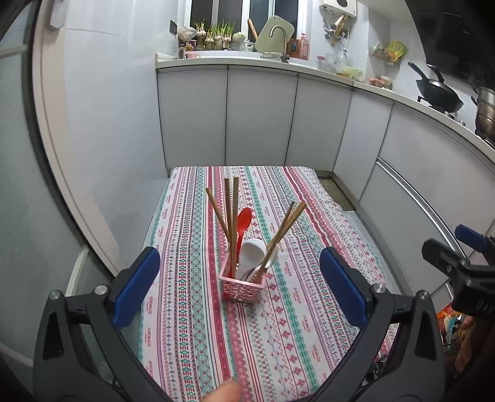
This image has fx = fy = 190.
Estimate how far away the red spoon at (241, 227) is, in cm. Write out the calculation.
Real size ≈ 7.3 cm
Edge pixels: (236, 250), (247, 207)
Size in pixels = √((247 - 236)² + (250 - 207)²) = 44 px
Depth = focal length · real size / size in pixels = 190 · 7.3 / 44 = 31.5 cm
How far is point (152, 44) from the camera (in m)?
0.610
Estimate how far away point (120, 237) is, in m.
0.532
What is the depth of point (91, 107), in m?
0.342
